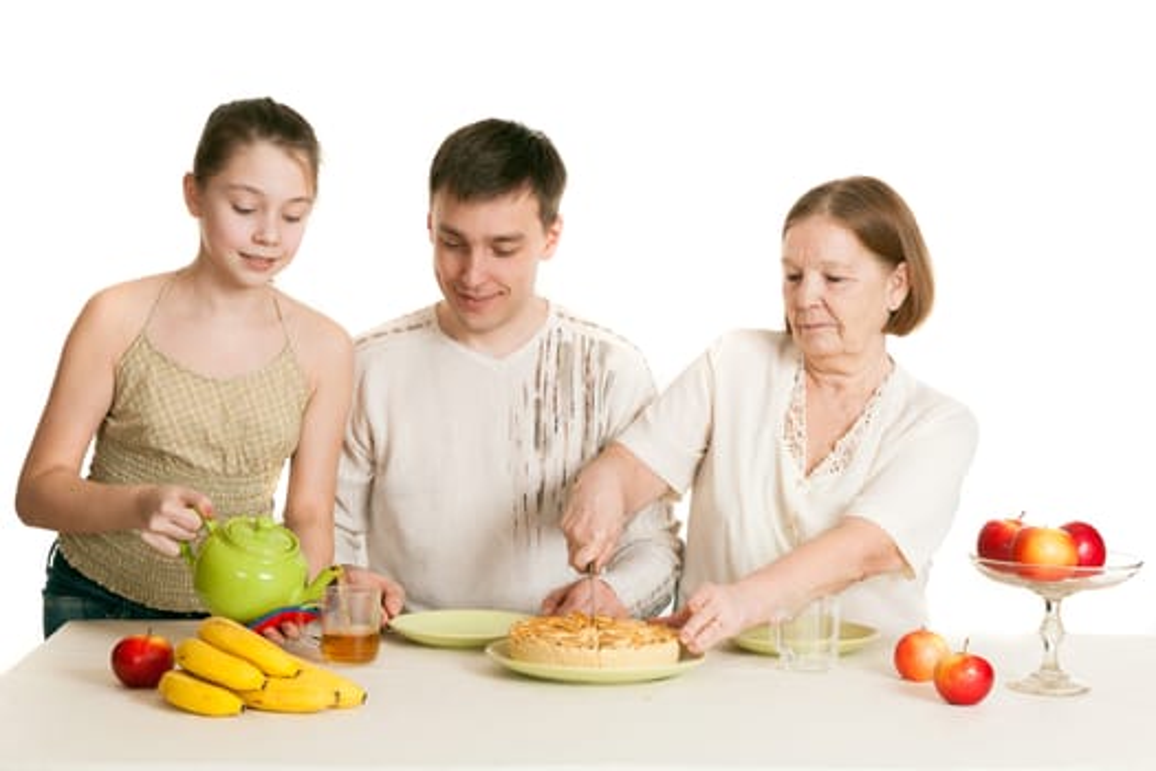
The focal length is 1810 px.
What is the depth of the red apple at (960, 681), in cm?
239.5
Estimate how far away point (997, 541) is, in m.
2.58
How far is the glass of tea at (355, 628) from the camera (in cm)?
254.1
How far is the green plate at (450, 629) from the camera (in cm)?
280.3
